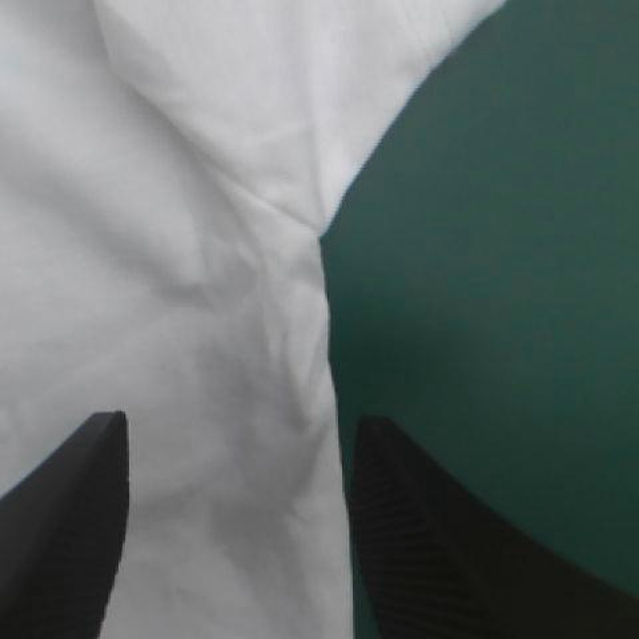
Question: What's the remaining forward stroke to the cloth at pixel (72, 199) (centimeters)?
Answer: 3.8

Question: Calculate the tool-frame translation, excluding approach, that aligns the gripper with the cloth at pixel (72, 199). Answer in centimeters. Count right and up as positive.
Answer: -3.6, 4.1

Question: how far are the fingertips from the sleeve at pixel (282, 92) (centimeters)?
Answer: 7.7

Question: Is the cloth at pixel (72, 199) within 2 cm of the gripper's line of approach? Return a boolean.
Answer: false

